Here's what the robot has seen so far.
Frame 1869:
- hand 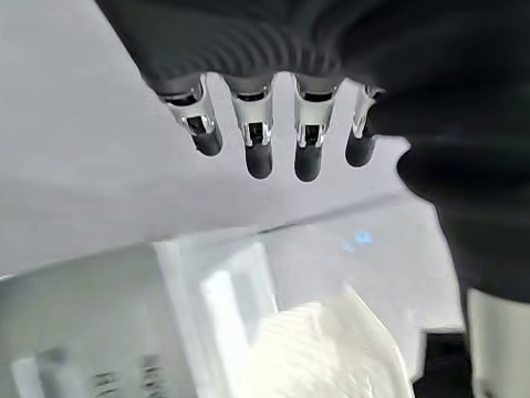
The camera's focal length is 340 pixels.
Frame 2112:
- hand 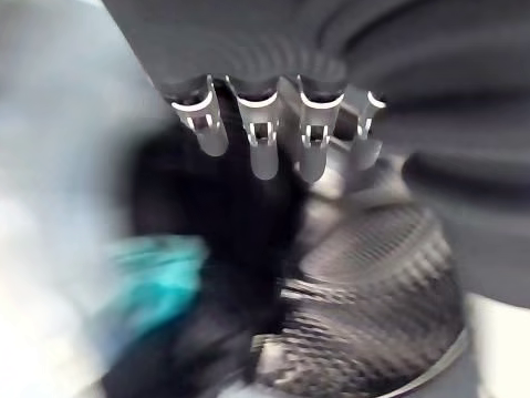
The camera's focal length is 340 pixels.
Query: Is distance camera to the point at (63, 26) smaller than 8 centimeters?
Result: No.
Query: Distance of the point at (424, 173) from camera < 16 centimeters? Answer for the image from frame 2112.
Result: Yes.
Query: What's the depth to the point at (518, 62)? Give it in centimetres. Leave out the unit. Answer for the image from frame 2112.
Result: 4.4
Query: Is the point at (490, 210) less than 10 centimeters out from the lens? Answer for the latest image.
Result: Yes.
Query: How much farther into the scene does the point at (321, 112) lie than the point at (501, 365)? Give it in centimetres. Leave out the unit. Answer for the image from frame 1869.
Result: 9.0
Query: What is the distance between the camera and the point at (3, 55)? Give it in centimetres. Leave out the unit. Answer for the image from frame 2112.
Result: 14.6
